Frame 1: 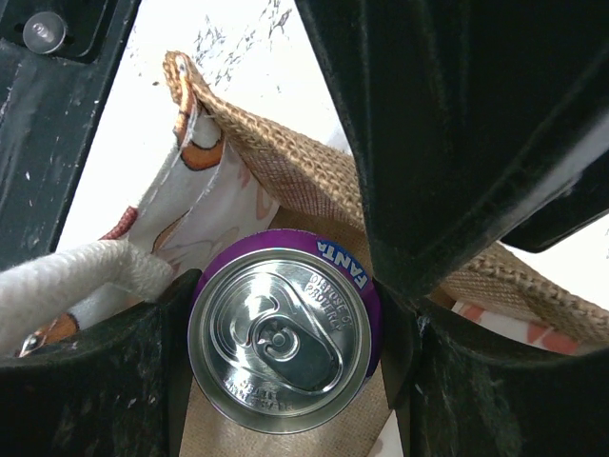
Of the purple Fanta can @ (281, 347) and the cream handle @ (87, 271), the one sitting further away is the purple Fanta can.
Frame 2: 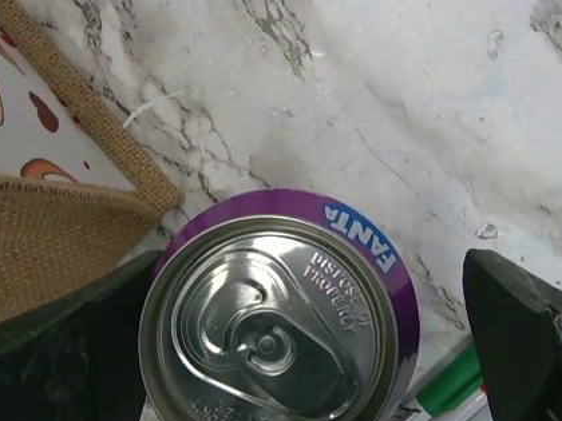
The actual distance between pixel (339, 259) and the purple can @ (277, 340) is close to 0.021 m.
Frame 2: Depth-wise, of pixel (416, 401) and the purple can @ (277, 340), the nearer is the purple can @ (277, 340).
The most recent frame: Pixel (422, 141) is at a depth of 0.214 m.
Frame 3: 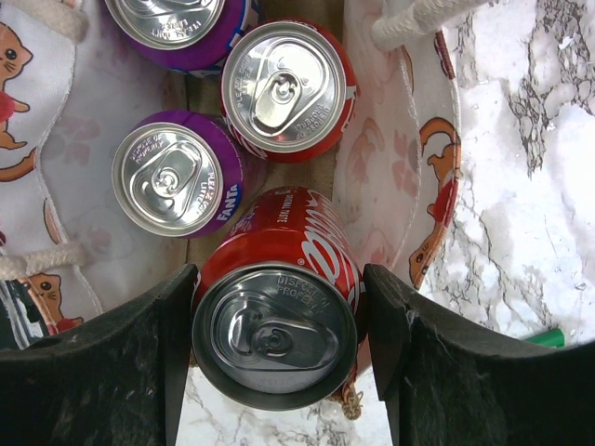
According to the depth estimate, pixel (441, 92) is 0.129 m from the camera.
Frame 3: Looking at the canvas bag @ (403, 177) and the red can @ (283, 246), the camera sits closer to the red can.
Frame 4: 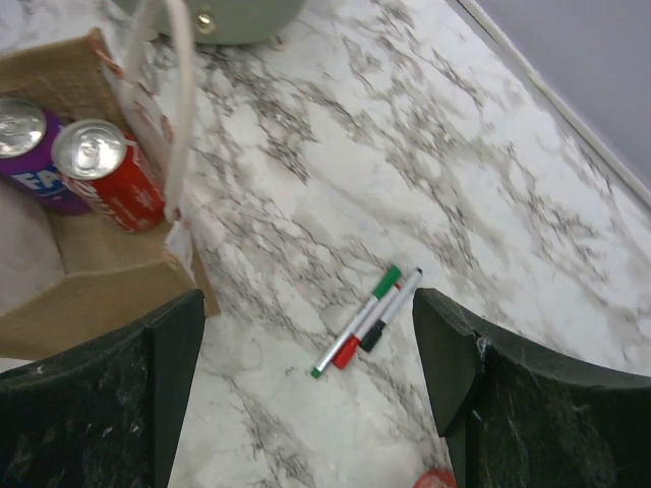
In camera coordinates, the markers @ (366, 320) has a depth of 0.401 m.
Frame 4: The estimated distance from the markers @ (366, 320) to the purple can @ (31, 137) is 0.328 m.
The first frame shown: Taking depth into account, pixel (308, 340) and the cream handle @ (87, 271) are 0.060 m apart.
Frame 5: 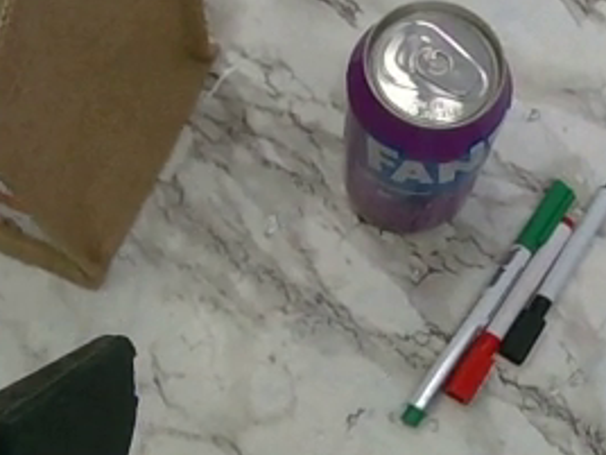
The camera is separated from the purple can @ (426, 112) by 0.328 m.
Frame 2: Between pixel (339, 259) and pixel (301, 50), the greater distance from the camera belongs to pixel (301, 50).
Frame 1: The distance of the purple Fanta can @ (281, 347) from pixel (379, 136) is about 0.069 m.
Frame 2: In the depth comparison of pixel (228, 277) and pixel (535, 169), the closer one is pixel (228, 277).
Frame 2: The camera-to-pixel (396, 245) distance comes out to 0.216 m.
